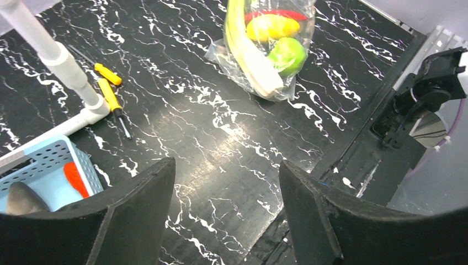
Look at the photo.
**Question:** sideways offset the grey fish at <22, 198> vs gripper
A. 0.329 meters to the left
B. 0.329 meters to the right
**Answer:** A. 0.329 meters to the left

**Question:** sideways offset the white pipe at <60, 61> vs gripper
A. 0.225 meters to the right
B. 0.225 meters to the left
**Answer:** B. 0.225 meters to the left

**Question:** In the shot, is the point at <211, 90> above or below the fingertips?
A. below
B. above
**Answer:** B. above

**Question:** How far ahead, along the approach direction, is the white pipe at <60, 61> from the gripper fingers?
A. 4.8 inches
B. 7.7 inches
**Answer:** B. 7.7 inches

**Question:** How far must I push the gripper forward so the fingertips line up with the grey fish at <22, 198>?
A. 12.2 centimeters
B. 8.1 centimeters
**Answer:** B. 8.1 centimeters

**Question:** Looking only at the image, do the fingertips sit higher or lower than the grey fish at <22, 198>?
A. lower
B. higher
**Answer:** B. higher

